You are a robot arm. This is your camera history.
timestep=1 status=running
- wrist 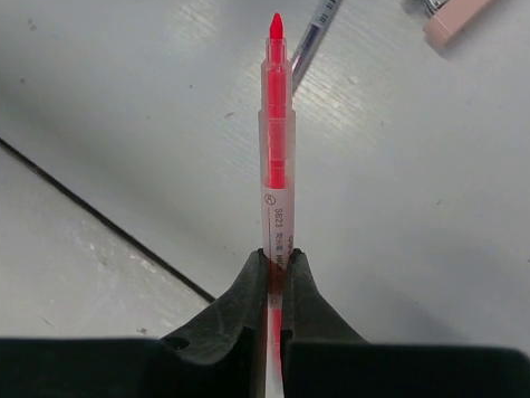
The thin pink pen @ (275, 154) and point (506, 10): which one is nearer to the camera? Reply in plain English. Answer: The nearer one is the thin pink pen @ (275, 154).
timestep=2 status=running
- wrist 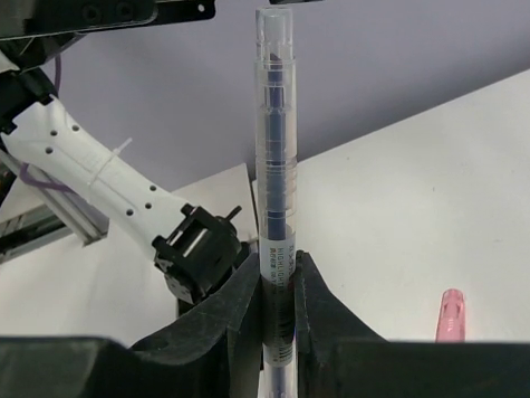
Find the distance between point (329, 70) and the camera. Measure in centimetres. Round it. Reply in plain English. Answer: Somewhere near 69 cm.
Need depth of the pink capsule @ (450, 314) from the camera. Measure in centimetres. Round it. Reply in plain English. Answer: Close to 43 cm.
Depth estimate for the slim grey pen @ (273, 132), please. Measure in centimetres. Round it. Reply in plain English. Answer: Around 10 cm.
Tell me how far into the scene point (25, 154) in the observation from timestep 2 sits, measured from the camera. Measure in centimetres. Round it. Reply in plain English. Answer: 46 cm or so.
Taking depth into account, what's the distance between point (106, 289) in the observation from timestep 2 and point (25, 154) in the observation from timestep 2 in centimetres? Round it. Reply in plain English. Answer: Estimated: 29 cm.
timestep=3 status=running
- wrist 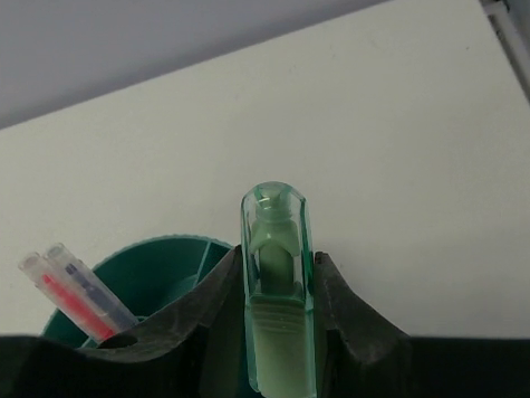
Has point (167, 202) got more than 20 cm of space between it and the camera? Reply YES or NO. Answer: YES
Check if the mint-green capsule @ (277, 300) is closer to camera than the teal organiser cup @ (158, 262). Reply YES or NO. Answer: YES
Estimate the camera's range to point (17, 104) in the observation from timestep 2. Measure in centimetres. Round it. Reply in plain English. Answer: Estimated at 45 cm.
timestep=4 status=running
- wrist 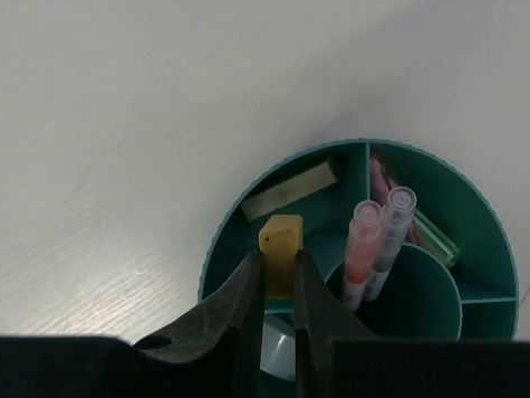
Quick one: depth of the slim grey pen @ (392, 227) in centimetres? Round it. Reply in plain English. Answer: About 13 cm from the camera.
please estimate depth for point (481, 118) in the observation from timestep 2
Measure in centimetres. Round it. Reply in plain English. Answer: That's 63 cm.
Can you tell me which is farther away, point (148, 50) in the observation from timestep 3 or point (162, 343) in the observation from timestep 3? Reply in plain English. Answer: Point (148, 50) in the observation from timestep 3 is more distant.
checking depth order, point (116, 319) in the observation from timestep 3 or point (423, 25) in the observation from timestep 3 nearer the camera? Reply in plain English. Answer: Closer: point (116, 319) in the observation from timestep 3
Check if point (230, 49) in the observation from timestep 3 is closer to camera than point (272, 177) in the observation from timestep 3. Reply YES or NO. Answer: NO
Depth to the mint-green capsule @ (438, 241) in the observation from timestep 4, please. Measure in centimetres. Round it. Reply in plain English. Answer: It's about 24 cm away.
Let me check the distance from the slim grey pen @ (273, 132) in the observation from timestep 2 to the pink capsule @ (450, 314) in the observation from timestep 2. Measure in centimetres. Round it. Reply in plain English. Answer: Estimated: 40 cm.
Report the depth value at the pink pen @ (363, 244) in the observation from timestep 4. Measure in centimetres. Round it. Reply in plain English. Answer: 13 cm from the camera.
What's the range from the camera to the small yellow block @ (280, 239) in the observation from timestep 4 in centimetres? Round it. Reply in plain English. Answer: The camera is 15 cm from the small yellow block @ (280, 239) in the observation from timestep 4.
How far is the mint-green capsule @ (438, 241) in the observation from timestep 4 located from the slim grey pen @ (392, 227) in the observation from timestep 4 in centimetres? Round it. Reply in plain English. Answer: They're about 12 cm apart.
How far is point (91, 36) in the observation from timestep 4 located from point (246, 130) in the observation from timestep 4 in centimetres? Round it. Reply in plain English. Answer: Best guess: 11 cm.
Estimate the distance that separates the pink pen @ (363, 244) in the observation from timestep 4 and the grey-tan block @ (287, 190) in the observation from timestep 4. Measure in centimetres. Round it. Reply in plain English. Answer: approx 10 cm
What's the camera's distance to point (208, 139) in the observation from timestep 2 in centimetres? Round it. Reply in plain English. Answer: I'd estimate 74 cm.
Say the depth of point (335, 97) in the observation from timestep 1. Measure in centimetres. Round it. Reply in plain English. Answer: Its depth is about 27 cm.
